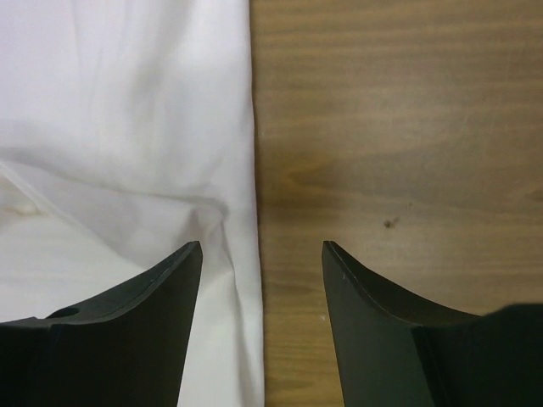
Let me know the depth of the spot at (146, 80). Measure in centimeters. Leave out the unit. 18.5
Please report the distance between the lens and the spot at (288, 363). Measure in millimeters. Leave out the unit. 226
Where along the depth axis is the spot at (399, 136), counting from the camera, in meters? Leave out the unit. 0.183
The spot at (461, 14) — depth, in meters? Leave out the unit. 0.166
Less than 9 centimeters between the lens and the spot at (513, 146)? No.
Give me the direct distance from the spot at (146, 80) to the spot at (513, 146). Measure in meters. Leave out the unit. 0.206
